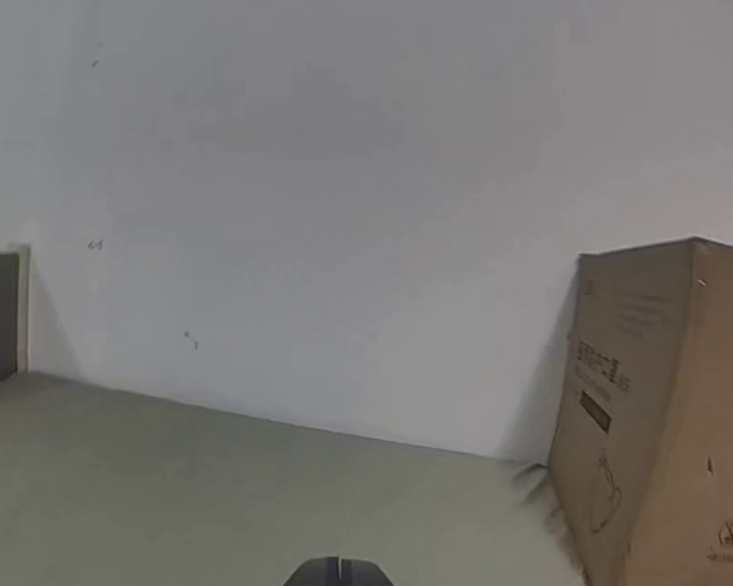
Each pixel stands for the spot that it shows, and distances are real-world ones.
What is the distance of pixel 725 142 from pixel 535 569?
42.69 inches

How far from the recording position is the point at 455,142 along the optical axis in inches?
46.64

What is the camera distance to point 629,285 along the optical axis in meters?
0.78

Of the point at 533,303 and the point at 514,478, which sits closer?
the point at 514,478

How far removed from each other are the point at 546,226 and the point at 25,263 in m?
1.45

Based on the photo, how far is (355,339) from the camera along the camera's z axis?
1.23 meters

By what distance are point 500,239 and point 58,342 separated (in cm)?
125.6

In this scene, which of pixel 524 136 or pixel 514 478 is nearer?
pixel 514 478

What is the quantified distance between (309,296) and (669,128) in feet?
3.19

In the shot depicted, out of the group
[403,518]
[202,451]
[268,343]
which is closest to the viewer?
[403,518]

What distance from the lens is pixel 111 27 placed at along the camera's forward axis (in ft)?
4.32

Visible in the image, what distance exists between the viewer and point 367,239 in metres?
1.22

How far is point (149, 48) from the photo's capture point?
1.30m

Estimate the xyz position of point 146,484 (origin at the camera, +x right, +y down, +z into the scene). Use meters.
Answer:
(-0.366, 0.315, 0.778)

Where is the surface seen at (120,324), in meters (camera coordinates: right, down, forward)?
(-0.674, 0.078, 1.330)

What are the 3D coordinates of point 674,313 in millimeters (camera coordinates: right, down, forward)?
(384, 18, 581)

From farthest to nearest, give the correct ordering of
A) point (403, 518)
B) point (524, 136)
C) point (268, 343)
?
point (268, 343)
point (524, 136)
point (403, 518)

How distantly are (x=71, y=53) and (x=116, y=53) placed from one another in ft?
0.60

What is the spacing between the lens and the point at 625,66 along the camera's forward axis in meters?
1.11

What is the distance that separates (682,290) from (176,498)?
78.5 centimetres

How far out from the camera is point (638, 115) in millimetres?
1111

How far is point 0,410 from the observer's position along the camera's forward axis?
97.9 centimetres
